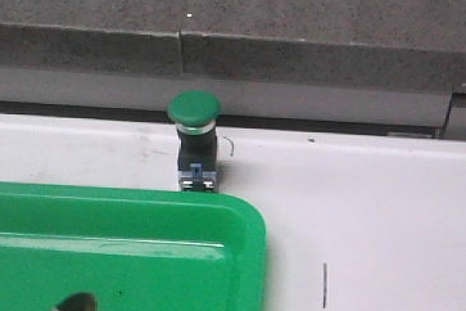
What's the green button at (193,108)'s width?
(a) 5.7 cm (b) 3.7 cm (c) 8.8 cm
(b)
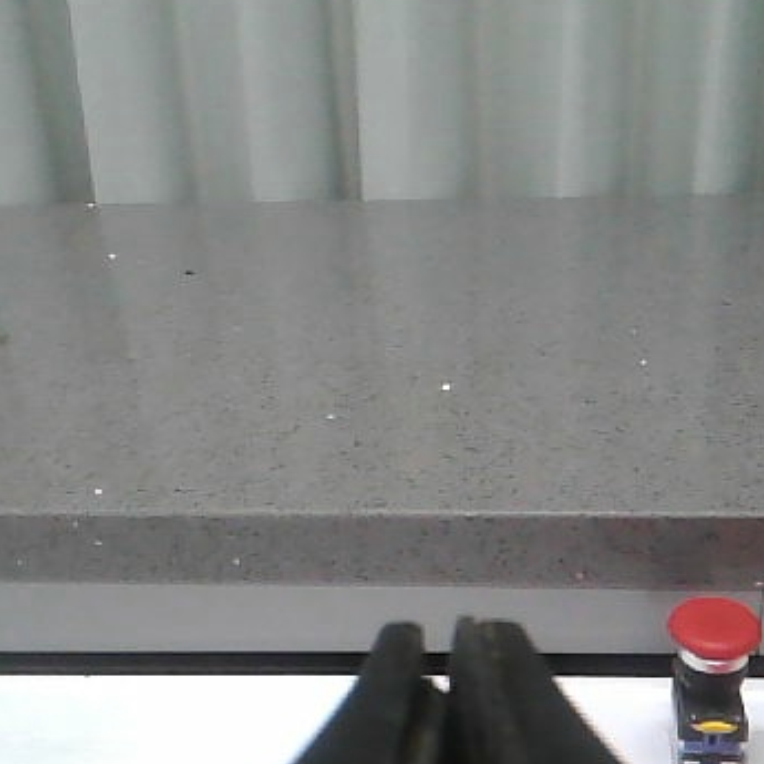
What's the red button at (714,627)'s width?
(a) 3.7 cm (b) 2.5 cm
(a)
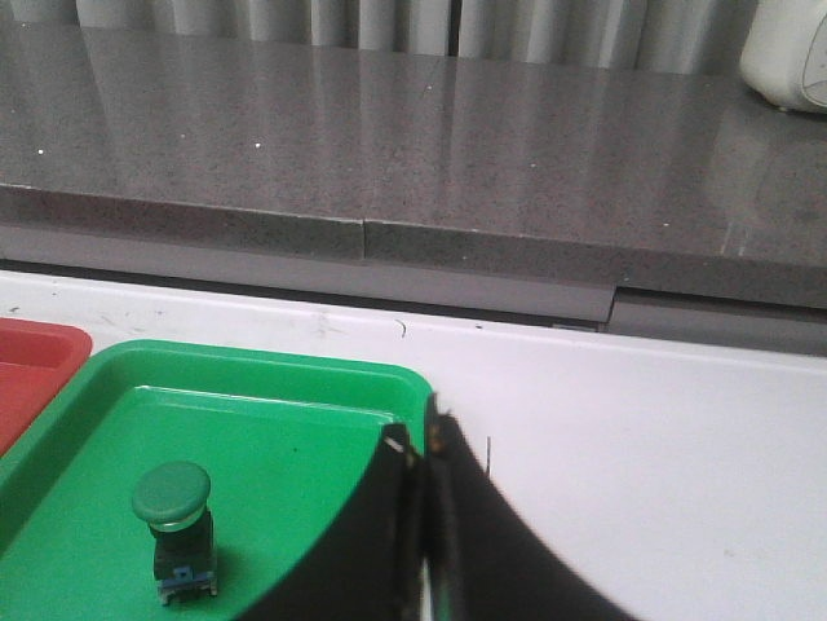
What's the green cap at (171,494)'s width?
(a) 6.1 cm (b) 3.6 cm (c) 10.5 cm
(b)
